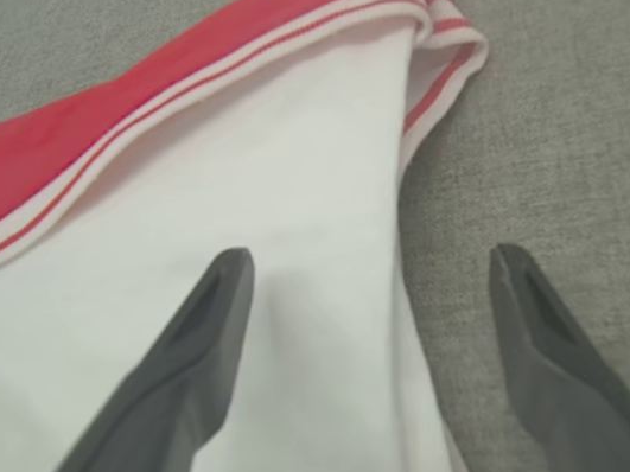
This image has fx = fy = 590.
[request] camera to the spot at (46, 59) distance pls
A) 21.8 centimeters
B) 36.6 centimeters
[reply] A)
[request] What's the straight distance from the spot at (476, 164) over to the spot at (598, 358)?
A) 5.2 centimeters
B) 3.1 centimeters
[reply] A)
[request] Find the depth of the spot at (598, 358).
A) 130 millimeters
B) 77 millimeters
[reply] B)
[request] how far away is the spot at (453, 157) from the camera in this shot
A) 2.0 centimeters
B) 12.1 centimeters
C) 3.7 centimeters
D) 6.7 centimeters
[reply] B)
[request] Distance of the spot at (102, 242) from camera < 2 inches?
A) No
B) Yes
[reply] A)
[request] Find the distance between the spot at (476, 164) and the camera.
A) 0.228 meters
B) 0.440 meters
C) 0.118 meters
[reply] C)
